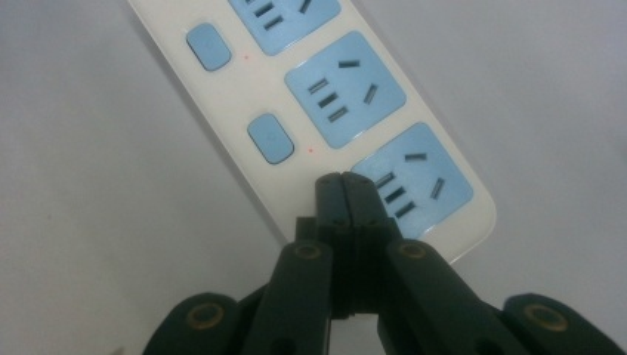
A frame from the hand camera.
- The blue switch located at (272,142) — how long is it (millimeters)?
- That's around 17 millimeters.
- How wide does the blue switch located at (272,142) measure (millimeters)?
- About 11 millimeters.
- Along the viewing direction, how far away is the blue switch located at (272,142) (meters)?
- I'd say 0.117 meters.
